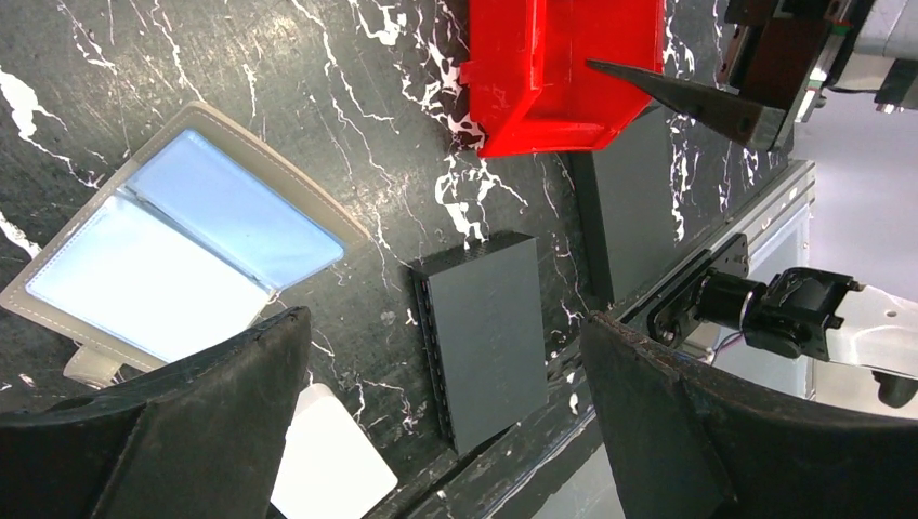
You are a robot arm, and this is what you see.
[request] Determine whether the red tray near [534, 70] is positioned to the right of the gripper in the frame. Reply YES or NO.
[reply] YES.
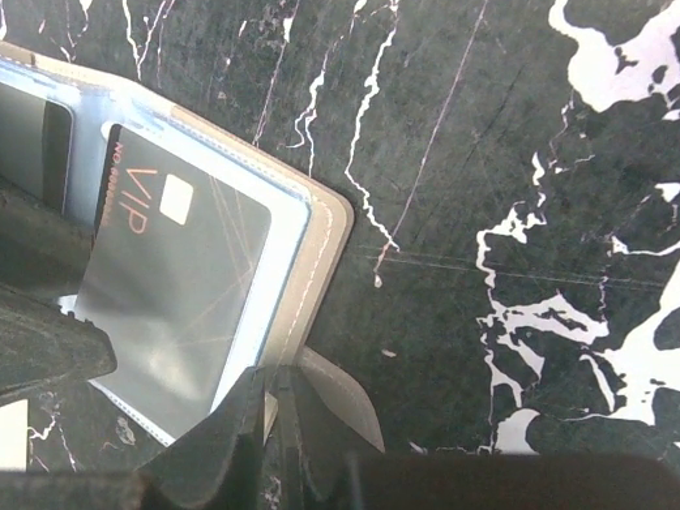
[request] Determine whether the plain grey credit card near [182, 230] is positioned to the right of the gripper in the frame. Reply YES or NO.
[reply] NO.
